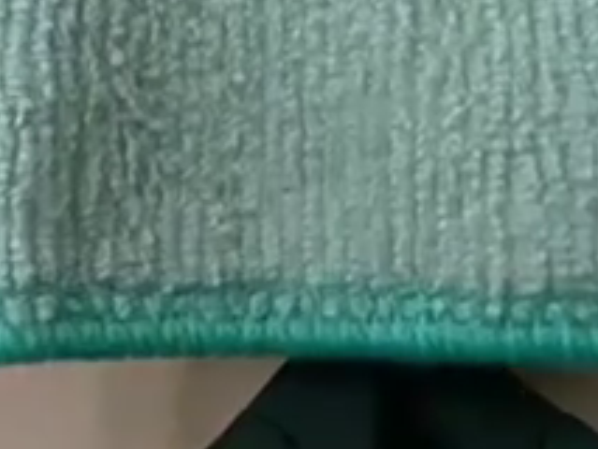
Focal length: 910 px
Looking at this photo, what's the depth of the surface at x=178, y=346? About 87 millimeters.
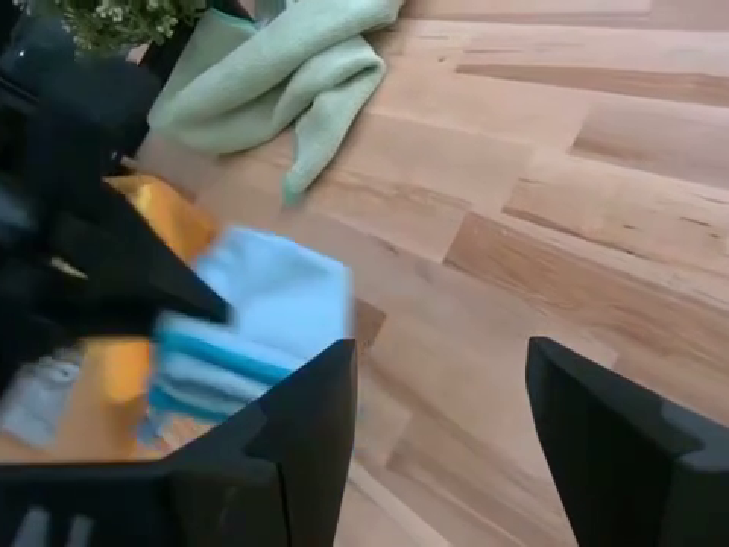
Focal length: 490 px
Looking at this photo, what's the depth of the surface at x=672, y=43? About 276 millimeters.
